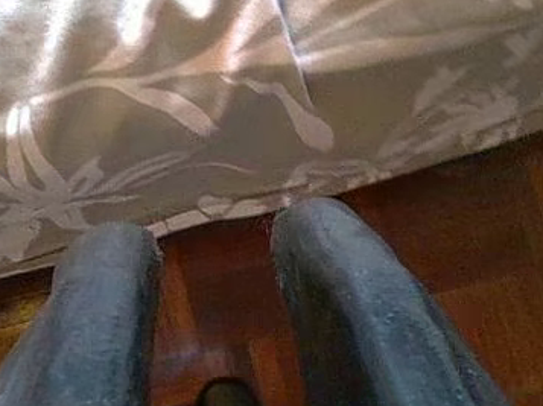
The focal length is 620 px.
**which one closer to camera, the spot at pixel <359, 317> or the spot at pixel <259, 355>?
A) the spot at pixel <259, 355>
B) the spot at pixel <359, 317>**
B

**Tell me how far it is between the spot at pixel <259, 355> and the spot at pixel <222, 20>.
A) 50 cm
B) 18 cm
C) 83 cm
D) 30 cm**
A

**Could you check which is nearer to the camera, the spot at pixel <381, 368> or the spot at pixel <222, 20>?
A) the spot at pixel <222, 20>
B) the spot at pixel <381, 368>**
B

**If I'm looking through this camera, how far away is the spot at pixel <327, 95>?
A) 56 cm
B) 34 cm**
B

